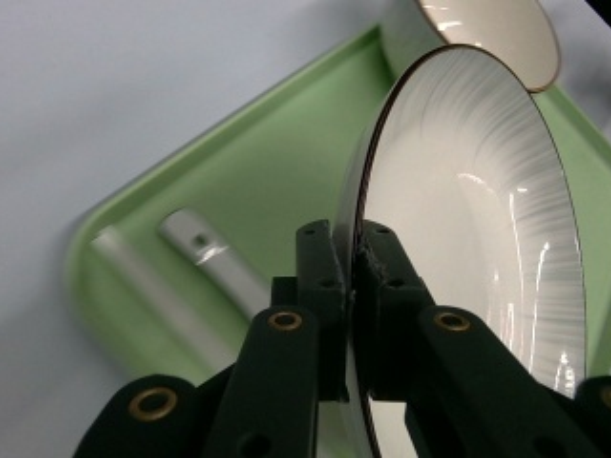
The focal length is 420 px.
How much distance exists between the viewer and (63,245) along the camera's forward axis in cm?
17.3

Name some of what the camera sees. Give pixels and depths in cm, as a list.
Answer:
- spoon handle (207,258): 19.1 cm
- tray (254,172): 21.8 cm

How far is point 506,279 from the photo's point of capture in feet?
0.67

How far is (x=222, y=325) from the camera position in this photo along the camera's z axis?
0.610ft

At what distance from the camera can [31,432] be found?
14.6cm

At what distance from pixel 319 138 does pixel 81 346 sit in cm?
16.1

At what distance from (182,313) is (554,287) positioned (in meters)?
0.18

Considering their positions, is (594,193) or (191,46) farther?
(594,193)

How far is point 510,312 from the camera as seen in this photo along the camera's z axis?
20.1 cm

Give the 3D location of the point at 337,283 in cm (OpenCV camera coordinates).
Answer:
(0.6, 1.1, 8.1)

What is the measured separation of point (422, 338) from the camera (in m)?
0.07

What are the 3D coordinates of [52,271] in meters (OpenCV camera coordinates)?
(-0.103, 0.018, 0.168)

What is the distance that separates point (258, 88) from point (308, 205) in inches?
3.00

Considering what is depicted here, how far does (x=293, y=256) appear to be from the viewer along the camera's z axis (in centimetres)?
21.1

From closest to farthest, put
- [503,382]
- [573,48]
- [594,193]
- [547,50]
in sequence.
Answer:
[503,382]
[547,50]
[594,193]
[573,48]

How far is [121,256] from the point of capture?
0.18m

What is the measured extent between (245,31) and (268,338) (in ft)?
0.76
